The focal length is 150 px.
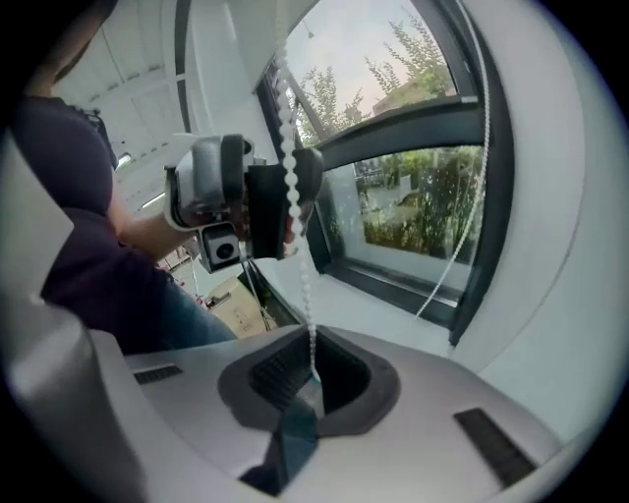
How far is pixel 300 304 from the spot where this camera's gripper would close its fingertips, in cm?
71.7

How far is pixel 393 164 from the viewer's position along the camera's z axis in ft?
1.596

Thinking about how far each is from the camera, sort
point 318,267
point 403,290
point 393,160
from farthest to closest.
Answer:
point 318,267
point 403,290
point 393,160

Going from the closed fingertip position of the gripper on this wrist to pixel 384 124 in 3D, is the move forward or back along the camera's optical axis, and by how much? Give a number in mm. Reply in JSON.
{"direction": "forward", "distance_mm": 174}

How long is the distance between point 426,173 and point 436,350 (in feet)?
2.020

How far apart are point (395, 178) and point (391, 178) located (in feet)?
0.058

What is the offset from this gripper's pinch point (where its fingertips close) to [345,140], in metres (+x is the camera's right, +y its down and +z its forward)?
(0.096, -0.400, 0.283)

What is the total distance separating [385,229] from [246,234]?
67.4cm

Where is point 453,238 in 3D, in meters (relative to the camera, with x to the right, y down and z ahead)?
(0.519, -0.056, 0.441)

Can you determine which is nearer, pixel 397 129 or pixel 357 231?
pixel 397 129

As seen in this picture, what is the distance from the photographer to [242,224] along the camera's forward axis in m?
0.142

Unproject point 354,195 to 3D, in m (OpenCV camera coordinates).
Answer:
(0.192, -0.292, 0.716)

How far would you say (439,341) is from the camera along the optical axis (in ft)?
1.258

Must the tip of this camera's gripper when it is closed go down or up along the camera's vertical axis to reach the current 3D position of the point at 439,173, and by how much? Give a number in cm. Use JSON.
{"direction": "up", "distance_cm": 32.3}

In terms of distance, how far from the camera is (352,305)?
2.190ft

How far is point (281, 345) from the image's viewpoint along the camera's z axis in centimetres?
7.5

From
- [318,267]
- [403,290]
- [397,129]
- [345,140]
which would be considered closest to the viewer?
[397,129]

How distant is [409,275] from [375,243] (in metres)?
0.238

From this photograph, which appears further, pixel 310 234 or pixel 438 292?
pixel 310 234

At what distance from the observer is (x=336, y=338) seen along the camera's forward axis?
84 millimetres

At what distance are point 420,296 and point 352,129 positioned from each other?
663 millimetres

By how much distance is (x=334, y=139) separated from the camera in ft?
1.335

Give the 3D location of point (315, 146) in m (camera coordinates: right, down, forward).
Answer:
(-0.003, -0.393, 0.478)

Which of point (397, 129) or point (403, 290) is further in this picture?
point (403, 290)

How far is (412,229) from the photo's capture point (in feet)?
1.864

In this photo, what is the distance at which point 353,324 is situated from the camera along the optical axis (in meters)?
0.580

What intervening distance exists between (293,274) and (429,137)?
2.596 ft
